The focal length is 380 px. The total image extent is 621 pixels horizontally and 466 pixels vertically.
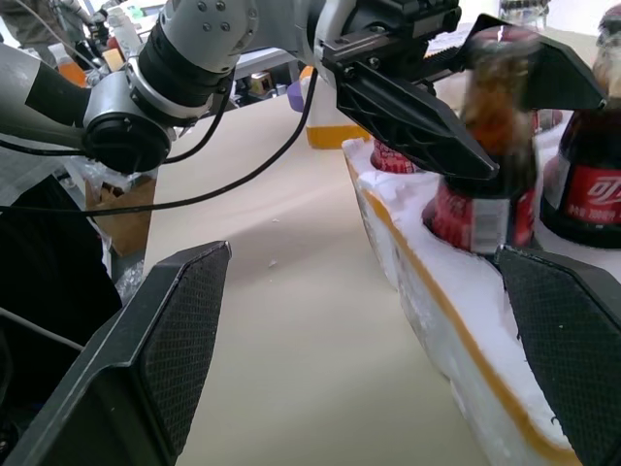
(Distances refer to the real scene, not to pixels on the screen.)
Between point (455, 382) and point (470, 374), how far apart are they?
0.040 meters

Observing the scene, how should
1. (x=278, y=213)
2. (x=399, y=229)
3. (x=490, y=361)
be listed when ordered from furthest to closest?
(x=278, y=213) → (x=399, y=229) → (x=490, y=361)

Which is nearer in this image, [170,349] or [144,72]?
[170,349]

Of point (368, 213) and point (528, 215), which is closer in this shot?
point (528, 215)

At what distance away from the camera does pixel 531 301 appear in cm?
8.5

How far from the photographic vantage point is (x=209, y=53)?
24.5cm

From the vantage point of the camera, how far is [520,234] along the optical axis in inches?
7.69

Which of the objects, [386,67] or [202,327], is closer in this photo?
[202,327]

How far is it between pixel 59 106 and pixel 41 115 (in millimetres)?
15

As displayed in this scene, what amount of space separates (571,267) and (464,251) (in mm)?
128

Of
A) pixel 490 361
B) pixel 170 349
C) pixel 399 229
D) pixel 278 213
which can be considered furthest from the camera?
pixel 278 213

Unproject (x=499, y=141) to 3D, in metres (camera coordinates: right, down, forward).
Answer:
(0.083, -0.040, 0.165)

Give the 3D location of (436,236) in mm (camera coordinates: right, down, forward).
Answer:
(71, 2, 212)

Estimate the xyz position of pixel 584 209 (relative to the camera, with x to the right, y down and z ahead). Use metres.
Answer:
(0.152, -0.013, 0.209)

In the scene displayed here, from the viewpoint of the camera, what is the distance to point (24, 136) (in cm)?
31.5

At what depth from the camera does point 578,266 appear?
0.247 ft

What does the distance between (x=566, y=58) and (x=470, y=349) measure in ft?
0.455

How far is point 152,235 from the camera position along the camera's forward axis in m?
0.489

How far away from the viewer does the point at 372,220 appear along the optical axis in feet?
0.949

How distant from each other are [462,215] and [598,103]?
79mm

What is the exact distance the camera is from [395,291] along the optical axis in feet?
1.054

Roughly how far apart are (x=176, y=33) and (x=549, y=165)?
0.791ft

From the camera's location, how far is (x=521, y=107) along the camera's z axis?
16.1 cm
